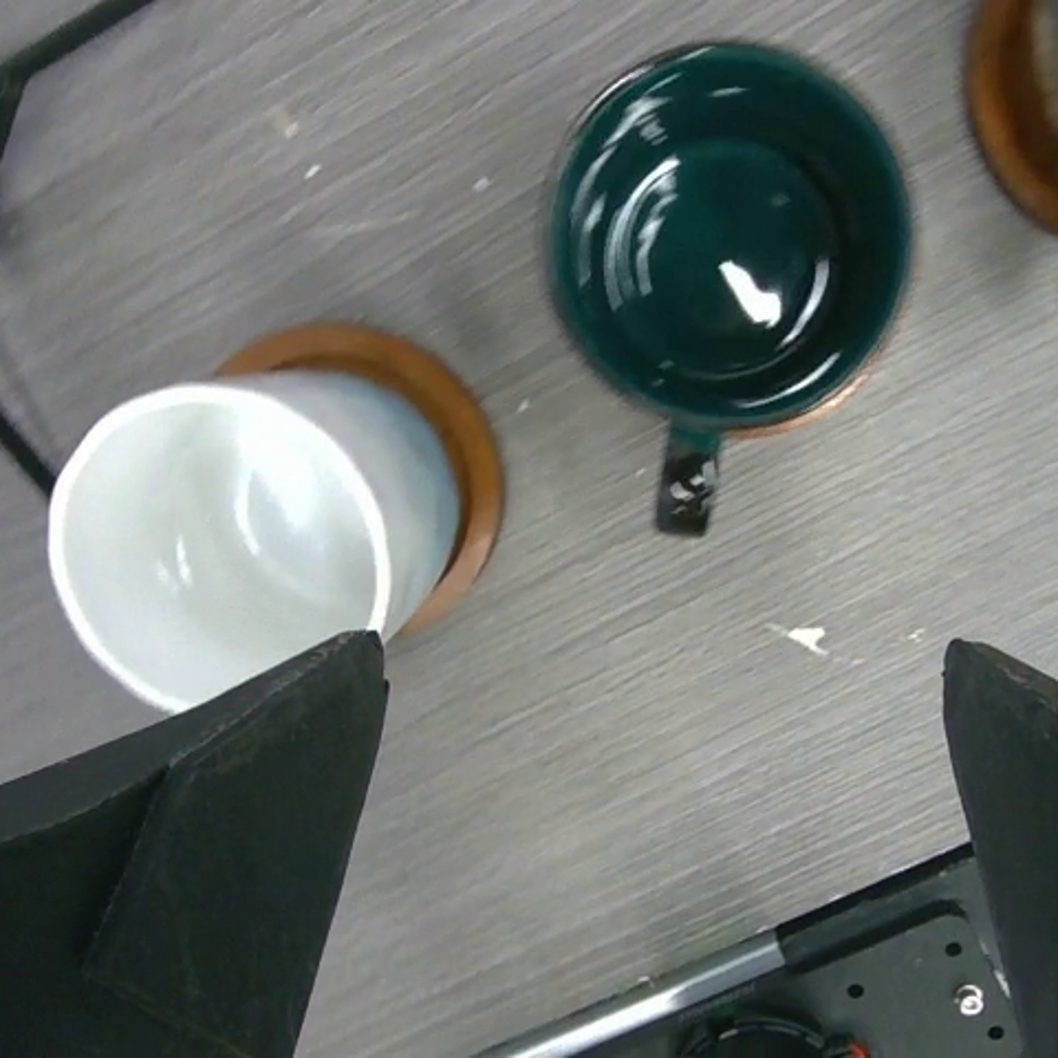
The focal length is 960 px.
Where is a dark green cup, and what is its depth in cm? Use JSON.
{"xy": [732, 199], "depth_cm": 29.7}
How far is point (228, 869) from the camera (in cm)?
9.7
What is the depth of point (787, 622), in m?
0.34
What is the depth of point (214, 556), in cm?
30.4
